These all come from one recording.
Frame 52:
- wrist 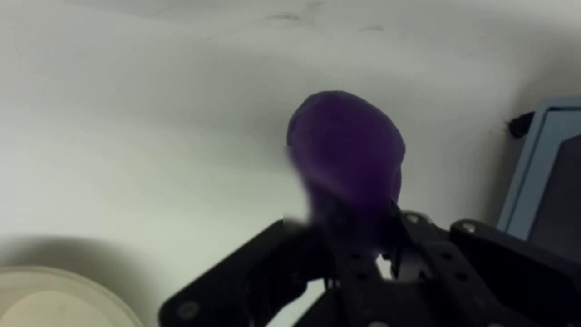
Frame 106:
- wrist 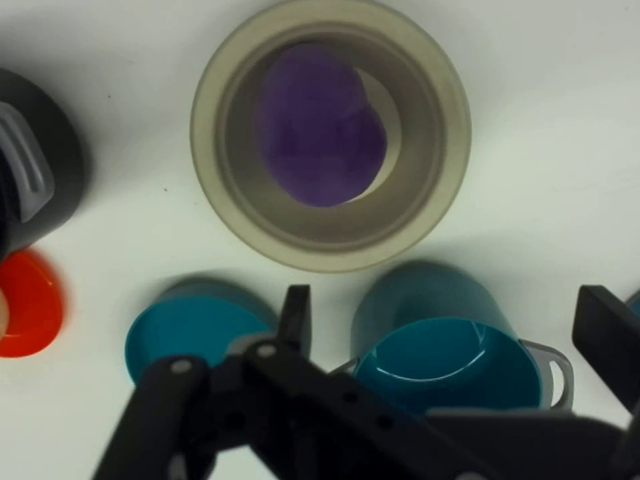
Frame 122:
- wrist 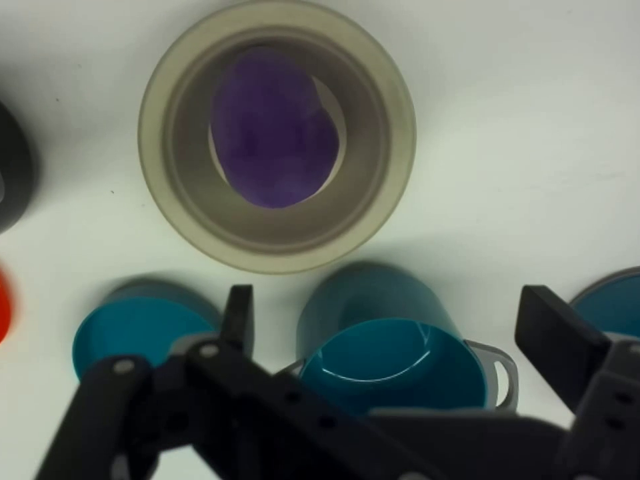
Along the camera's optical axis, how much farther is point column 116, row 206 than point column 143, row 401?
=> ~21.7cm.
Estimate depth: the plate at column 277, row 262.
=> ~27.4cm.
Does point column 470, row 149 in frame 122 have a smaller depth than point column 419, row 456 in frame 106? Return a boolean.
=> False
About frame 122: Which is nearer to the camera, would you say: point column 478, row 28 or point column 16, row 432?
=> Point column 478, row 28.
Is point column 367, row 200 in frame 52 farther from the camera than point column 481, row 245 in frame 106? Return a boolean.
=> False
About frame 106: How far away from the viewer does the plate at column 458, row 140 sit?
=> ~26.0cm.
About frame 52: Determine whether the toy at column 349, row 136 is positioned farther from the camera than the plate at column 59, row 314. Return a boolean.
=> False
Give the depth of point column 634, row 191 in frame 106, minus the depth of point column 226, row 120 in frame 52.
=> 5.1cm.
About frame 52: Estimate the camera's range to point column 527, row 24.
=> ~28.0cm.
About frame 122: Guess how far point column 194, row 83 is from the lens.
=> ~24.6cm.
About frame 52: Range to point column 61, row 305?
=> ~25.5cm.
